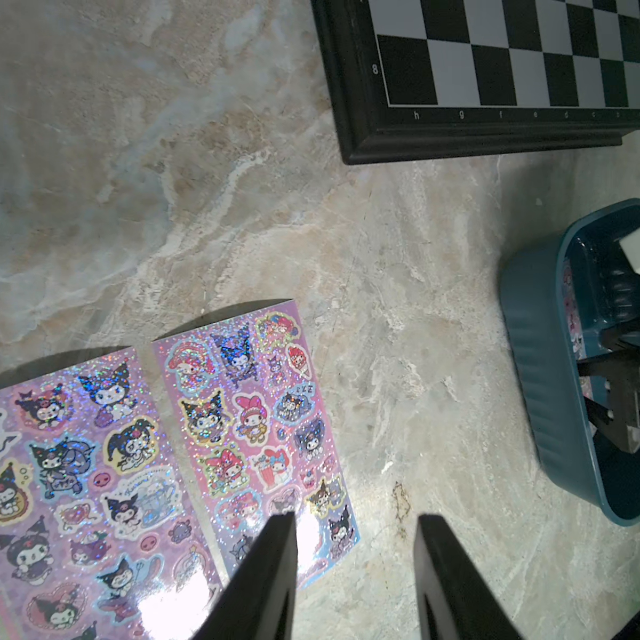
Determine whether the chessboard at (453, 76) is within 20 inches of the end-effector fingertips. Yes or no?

Yes

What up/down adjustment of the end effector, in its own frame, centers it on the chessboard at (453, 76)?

4.7 inches up

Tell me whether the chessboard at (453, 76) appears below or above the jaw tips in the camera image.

Above

